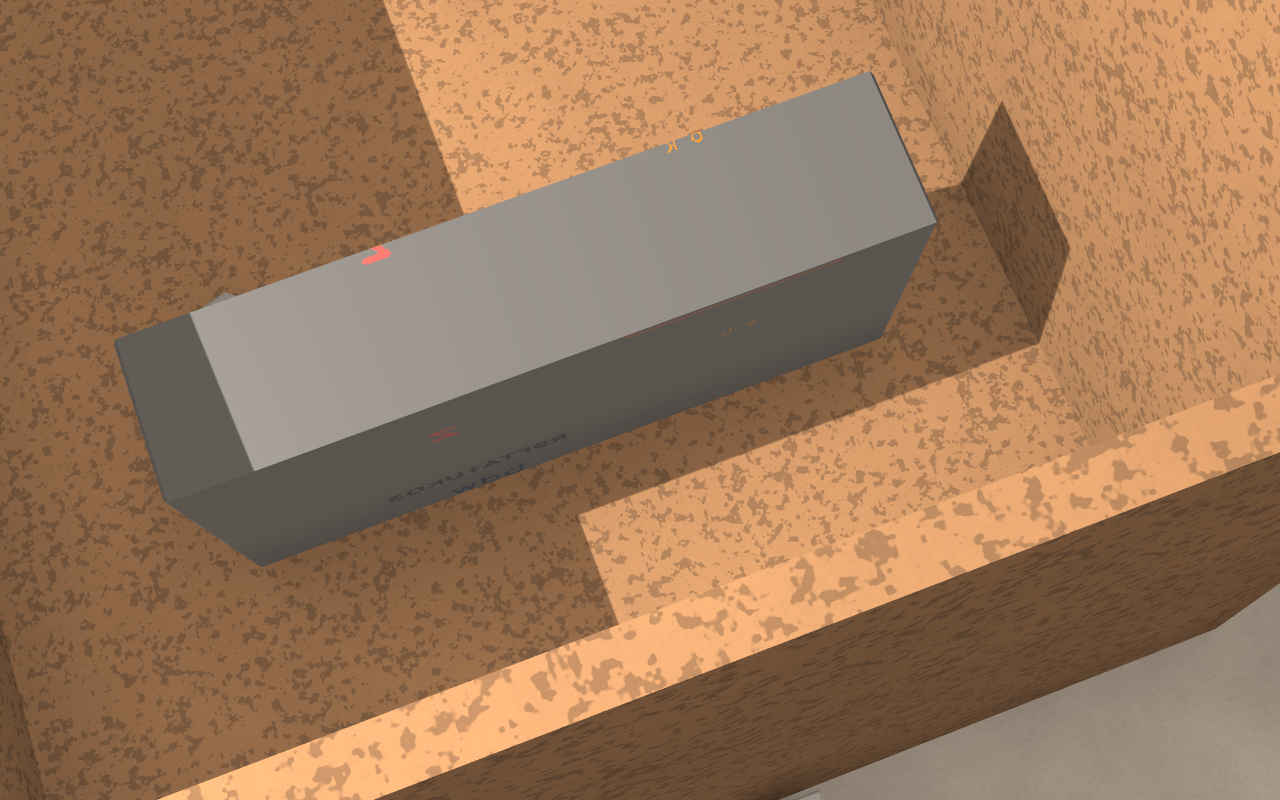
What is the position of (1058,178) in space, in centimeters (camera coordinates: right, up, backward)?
(9.8, 5.2, -40.3)

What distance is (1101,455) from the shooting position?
8.83 inches

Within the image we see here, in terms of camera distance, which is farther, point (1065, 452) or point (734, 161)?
point (1065, 452)

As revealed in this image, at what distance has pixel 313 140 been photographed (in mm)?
488

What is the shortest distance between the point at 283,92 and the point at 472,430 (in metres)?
0.151

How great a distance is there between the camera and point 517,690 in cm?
21.7

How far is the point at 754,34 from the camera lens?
0.494 meters

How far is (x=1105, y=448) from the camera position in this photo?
0.737 ft

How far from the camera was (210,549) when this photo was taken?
0.450 metres

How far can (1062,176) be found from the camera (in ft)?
1.314

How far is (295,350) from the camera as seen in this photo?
0.367m

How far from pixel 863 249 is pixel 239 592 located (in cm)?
18.8

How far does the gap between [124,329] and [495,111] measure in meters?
0.119

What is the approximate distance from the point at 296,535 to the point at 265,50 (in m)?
0.153

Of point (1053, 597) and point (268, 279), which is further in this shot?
point (268, 279)

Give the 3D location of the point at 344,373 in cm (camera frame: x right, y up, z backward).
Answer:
(-6.3, 0.6, -36.6)

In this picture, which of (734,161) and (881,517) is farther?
(881,517)
